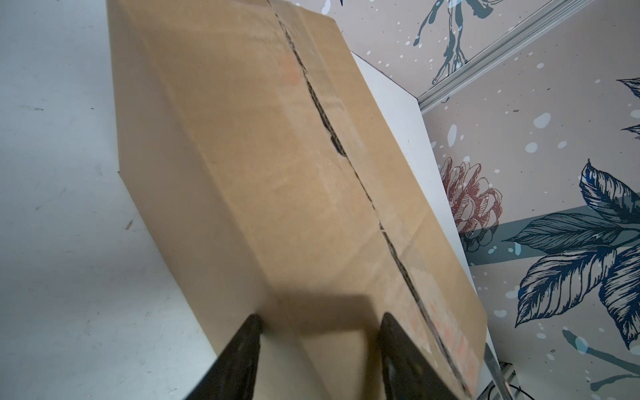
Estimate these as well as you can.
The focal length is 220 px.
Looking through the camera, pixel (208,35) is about ten centimetres away.
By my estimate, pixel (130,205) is nineteen centimetres from the camera.
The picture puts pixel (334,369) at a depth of eight centimetres.
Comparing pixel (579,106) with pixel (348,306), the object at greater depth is pixel (579,106).
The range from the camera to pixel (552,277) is fifty centimetres.
